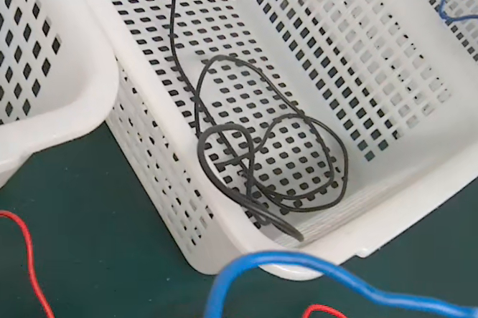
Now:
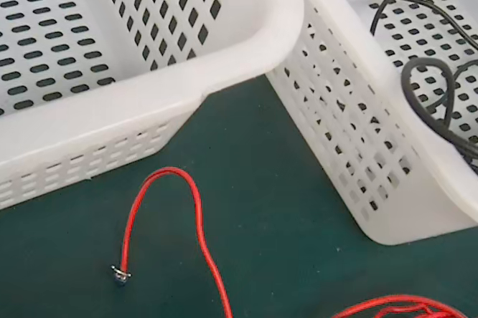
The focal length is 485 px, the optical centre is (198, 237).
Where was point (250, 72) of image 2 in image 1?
[69, 135]
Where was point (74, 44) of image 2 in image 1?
out of view
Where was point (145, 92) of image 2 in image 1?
out of view
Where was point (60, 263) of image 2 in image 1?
out of view
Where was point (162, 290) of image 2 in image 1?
out of view
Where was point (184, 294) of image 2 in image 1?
out of view
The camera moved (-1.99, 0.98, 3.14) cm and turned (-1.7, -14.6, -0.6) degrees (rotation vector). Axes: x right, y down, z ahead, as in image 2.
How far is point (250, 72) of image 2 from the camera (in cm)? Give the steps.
In image 1: (69, 135)
Lens distortion: small, but non-square pixels can throw off triangulation
Depth ≈ 16.9 cm
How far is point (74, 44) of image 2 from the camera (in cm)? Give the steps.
In image 1: out of view, so can't triangulate
Depth ≈ 28.1 cm
